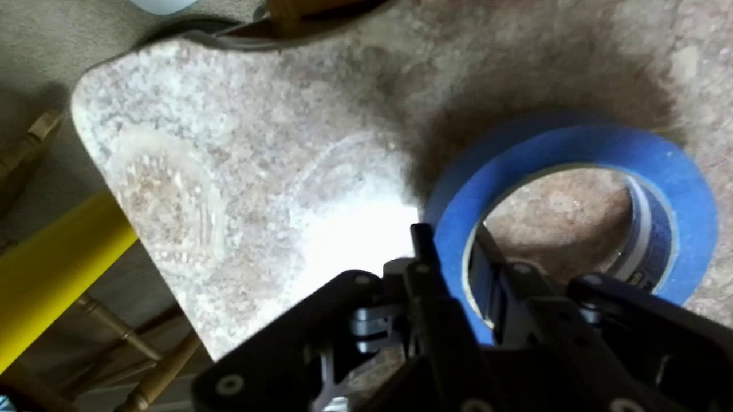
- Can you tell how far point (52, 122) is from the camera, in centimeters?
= 76.9
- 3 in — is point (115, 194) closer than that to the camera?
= No.
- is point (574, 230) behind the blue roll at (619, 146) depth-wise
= Yes.
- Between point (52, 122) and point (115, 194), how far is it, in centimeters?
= 74.8
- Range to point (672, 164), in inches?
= 5.6
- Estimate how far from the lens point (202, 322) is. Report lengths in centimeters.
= 23.3
